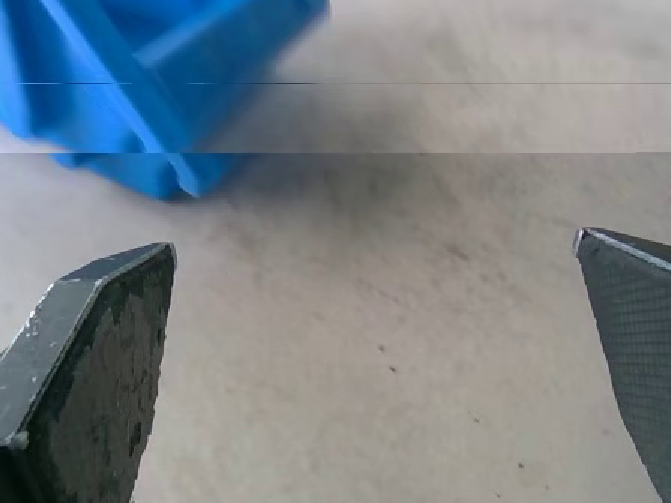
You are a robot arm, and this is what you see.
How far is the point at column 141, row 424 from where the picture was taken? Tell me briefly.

0.085 meters, roughly.

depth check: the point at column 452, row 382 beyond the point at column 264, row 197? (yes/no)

No

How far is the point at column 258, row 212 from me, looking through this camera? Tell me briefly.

Roughly 0.202 meters.

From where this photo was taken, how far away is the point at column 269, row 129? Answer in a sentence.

It's 0.233 meters away.

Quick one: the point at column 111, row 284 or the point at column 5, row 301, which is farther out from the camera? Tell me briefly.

Farther: the point at column 5, row 301

